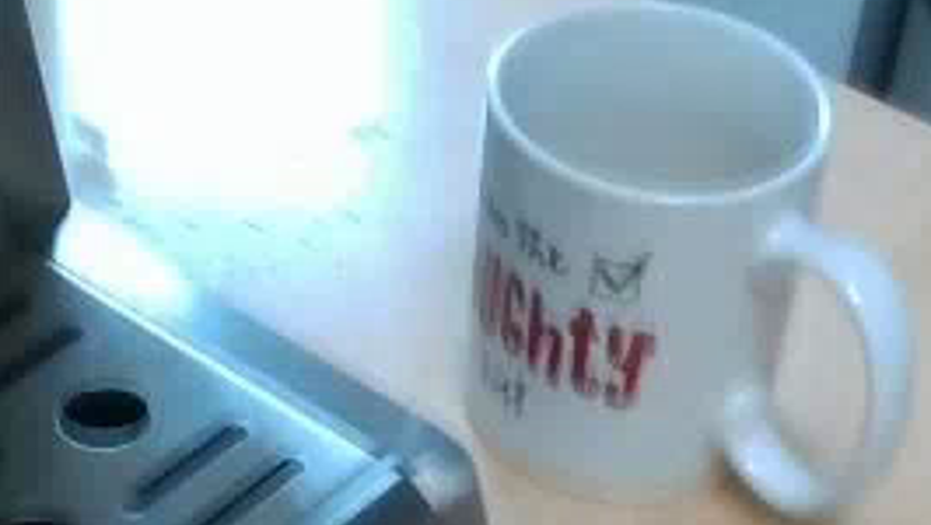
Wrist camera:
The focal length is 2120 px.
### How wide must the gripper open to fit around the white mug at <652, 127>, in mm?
95

